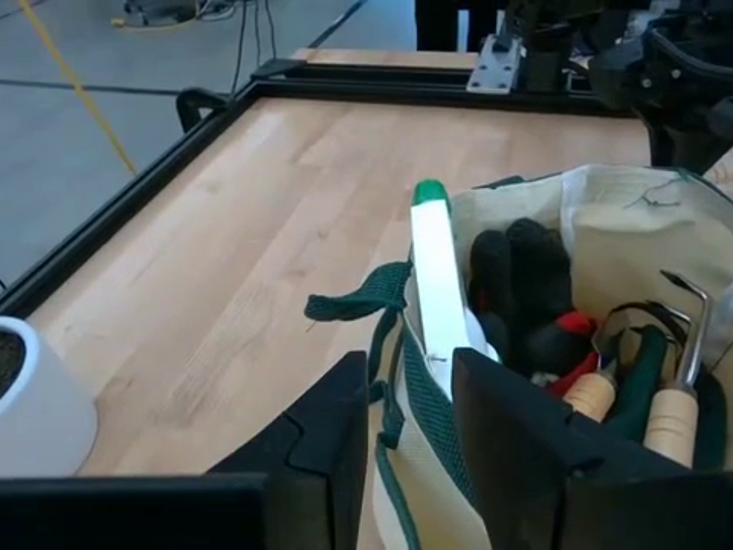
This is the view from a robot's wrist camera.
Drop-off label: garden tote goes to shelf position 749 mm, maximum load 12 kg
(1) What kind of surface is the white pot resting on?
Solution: A light wooden tabletop
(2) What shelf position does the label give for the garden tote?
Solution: The label gives a shelf position of 749 mm.
(3) How far from the camera would you say the point at <435, 291> is (inches)? Number only.
Solution: 6.4
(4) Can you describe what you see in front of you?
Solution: A cream fabric bag with dark green trim sits on a wooden table, holding wooden-handled tools, something black and red, and a white item with a green top. A white pot with dark contents is at the left edge, and my black gripper fingers are in the foreground. Behind the table are black equipment and a grey floor with cables.
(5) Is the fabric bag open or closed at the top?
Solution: The bag is open at the top, so its contents can be seen.
(6) Could you estimate how far the black-and-red glove at <521, 291> is from the camera (inches)? Number only.
Solution: 9.4
(7) whether pixel <646, 275> is farther from the viewer than pixel <26, 174>
Write 1 for yes and 0 for no.
Solution: 0
(8) please estimate depth for pixel <26, 185>
(Unit: inches) Number only.
Solution: 92.3
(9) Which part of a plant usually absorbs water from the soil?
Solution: The roots
